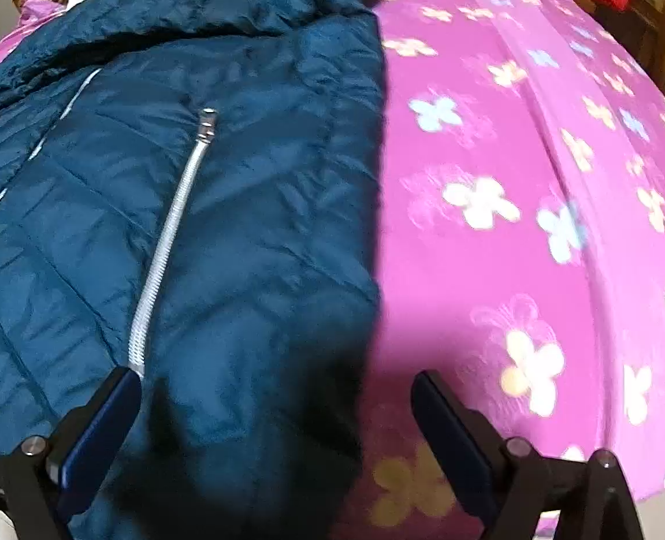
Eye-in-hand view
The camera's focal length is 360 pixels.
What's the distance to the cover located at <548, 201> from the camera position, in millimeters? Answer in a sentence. The range from the camera to the cover located at <548, 201> is 185 millimeters.
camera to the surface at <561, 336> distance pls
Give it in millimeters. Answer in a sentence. From the viewpoint of this photo, the surface at <561, 336> is 148 millimeters away.
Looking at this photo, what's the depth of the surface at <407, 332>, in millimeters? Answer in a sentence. The surface at <407, 332> sits 153 millimeters from the camera.
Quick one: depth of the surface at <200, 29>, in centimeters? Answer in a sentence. The range from the camera to the surface at <200, 29> is 24.1 centimeters.
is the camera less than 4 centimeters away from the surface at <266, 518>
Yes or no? no
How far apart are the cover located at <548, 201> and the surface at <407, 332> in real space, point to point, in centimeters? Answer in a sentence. A string stretched from the cover located at <548, 201> to the surface at <407, 332> would measure 12.5 centimeters.
